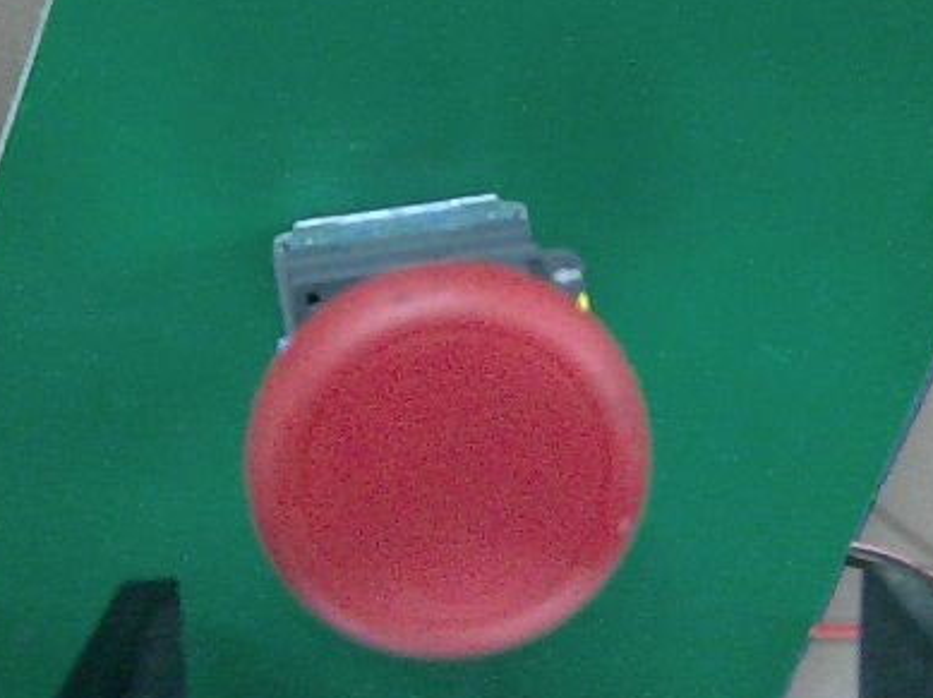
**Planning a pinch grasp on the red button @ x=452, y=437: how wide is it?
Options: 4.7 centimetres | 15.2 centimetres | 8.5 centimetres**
4.7 centimetres

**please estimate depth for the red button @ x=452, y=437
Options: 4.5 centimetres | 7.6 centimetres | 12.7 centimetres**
12.7 centimetres

